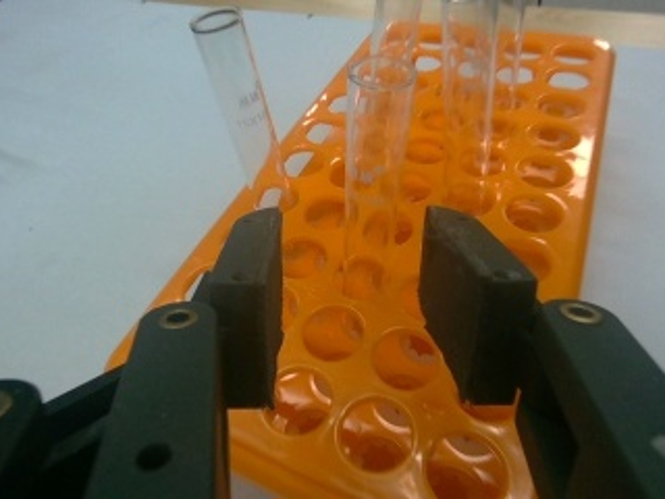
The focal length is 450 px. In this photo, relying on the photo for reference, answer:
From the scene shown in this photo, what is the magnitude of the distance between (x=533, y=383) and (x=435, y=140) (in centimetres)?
13.3

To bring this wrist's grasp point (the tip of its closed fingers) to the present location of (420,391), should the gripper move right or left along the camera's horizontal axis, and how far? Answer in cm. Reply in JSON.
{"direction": "right", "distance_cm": 1.8}

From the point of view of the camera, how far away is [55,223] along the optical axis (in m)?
0.253

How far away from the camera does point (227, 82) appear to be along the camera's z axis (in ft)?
0.444

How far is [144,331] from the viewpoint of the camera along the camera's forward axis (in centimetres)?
7.0

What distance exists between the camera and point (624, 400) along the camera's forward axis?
0.055 metres

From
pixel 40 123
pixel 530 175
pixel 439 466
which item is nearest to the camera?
pixel 439 466

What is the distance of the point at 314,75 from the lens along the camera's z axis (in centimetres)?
32.8

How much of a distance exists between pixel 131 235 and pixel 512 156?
19.1 cm

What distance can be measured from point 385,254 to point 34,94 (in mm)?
355

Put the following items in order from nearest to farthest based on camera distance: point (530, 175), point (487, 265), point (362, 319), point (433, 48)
1. point (487, 265)
2. point (362, 319)
3. point (530, 175)
4. point (433, 48)

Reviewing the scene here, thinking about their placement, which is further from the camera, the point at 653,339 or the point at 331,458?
the point at 653,339

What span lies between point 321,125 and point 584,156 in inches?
4.25

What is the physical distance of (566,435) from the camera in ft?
0.224

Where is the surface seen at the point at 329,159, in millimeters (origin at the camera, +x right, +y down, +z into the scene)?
(-1, -37, 187)

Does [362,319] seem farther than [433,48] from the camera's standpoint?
No

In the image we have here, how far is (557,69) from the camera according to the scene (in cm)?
21.4

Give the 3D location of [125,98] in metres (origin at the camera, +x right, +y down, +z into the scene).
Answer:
(-0.157, -0.114, 0.337)

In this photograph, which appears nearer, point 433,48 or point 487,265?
point 487,265

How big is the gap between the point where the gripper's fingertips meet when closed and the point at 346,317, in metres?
0.030

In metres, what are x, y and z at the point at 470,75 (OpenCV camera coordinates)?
(0.041, -0.051, 0.134)

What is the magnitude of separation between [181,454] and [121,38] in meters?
0.459

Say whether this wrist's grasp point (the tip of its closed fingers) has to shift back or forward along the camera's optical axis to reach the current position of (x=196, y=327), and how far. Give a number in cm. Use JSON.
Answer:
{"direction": "back", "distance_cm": 4.2}

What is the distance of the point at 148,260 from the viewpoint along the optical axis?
0.227 meters

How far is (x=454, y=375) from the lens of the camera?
8.5 centimetres

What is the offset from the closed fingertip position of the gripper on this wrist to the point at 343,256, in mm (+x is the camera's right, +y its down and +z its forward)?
(-2, -4, 40)

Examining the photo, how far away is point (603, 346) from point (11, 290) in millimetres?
257
